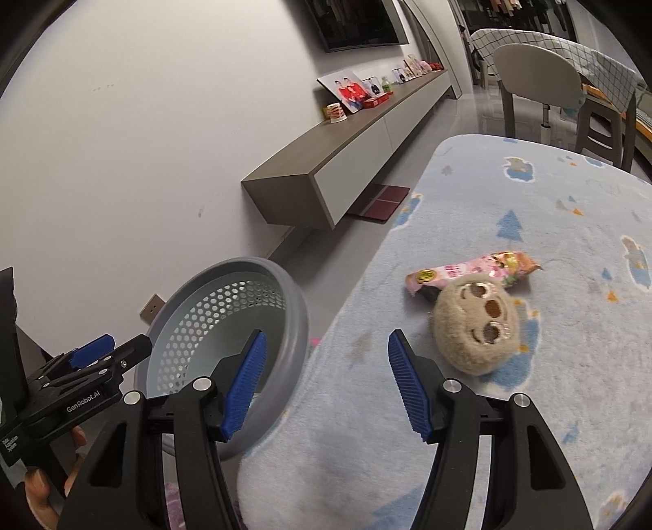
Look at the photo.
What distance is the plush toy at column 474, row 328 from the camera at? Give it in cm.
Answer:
13.9 cm.
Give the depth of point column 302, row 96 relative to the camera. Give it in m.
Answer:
0.888 m or so.
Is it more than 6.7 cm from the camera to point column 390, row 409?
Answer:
Yes
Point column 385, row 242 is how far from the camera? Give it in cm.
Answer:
It's 27.7 cm away.
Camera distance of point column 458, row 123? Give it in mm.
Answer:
Depth: 1529 mm.
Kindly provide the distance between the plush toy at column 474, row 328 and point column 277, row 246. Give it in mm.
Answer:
Just about 923 mm.
